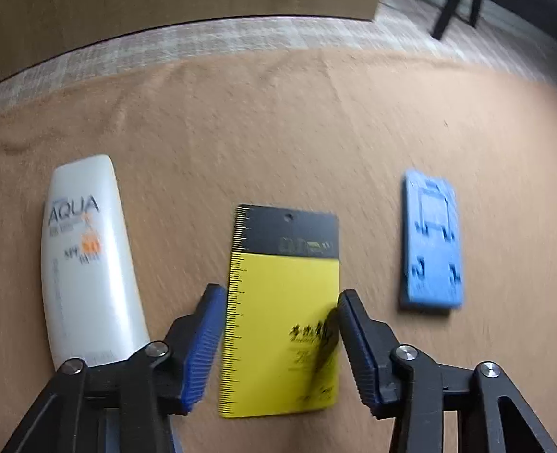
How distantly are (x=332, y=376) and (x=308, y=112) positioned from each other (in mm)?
145

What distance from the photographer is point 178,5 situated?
177mm

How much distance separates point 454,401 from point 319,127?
0.152 meters

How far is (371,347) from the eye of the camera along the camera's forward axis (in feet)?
0.266

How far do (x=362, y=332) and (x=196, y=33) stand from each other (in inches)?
9.02

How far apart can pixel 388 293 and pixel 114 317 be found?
12.3 cm

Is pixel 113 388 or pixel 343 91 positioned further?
pixel 343 91

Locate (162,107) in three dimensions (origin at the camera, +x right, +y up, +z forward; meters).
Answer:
(-0.070, 0.071, 0.158)

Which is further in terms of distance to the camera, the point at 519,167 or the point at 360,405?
the point at 519,167

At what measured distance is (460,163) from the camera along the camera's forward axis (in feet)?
0.568

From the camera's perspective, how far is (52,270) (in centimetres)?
9.6

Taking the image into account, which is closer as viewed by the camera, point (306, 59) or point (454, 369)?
point (454, 369)

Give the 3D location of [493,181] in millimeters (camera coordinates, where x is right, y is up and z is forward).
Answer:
(158, 31, 174)

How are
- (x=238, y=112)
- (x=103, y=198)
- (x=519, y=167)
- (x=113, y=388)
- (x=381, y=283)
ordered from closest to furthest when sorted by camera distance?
(x=113, y=388) < (x=103, y=198) < (x=381, y=283) < (x=238, y=112) < (x=519, y=167)

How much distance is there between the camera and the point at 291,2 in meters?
0.199

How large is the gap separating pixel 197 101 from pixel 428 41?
245mm

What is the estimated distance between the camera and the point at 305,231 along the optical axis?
0.140 metres

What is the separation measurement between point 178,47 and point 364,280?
201 mm

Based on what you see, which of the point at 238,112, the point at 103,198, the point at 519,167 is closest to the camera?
the point at 103,198

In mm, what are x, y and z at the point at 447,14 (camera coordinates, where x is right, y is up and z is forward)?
(181, 225, 217)

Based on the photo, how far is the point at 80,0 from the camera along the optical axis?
0.455 ft

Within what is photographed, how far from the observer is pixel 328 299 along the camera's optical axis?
129 millimetres

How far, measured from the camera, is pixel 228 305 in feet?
0.406
